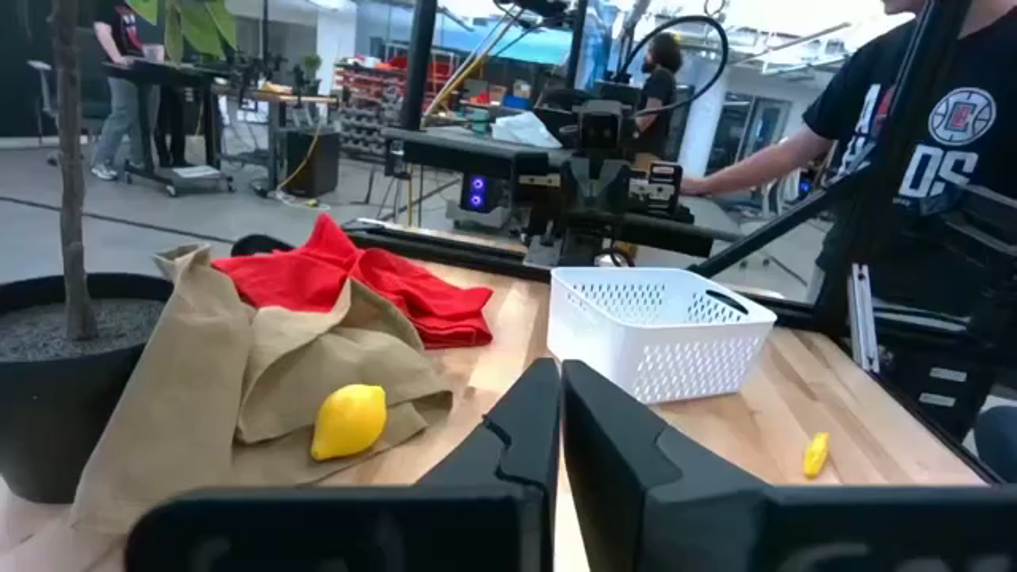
Hey, how wide's the yellow lemon seen at x=350, y=421? Reply in plain English.
Answer:
About 1.7 inches, judging by the image.
Guess how far the table seen at x=858, y=405 is from the lens. Reply in plain English.
Answer:
19.9 inches or so.
